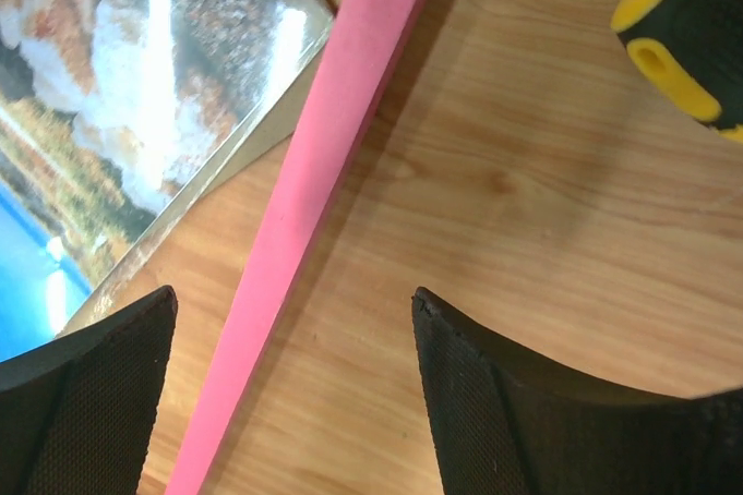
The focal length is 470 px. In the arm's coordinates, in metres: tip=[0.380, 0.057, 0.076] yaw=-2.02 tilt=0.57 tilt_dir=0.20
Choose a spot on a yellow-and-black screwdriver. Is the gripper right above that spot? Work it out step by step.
Yellow-and-black screwdriver: pixel (693, 22)
Spot straight below the gripper: (346, 229)
Offset right in the image ≈ 0.090 m
Offset up in the image ≈ 0.080 m
Image right, in the arm's axes = (cos(yaw), sin(yaw)) = (cos(-2.02), sin(-2.02)) = (-0.434, -0.901)
Image up, in the arm's axes = (-sin(yaw), cos(yaw)) = (0.901, -0.434)
Move = offset right * image right + offset up * image up = 0.090 * (-0.434, -0.901) + 0.080 * (0.901, -0.434) = (0.033, -0.116) m
Goal = tip + move = (0.380, 0.057) + (0.033, -0.116) = (0.413, -0.059) m
Length of the move = sqrt(0.033^2 + (-0.116)^2) = 0.121 m
Lined up (within 0.02 m)? 0.121 >= 0.02, so no
